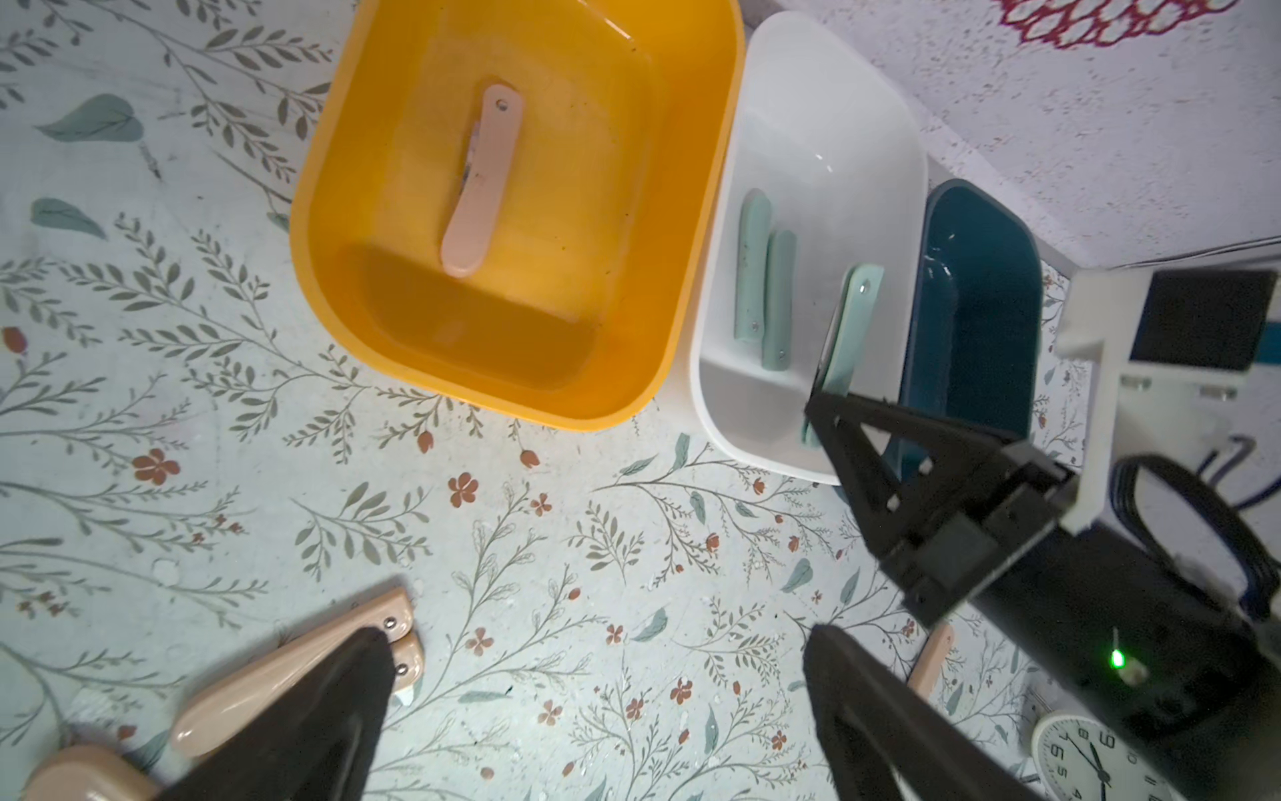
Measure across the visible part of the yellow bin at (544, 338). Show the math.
Real size ≈ 16.6 cm
Edges: (316, 135), (705, 227)
Apparent size = √((705 − 316)² + (227 − 135)²) = 400 px
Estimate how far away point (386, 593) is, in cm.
22.7
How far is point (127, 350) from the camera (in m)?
0.19
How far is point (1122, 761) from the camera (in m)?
0.42
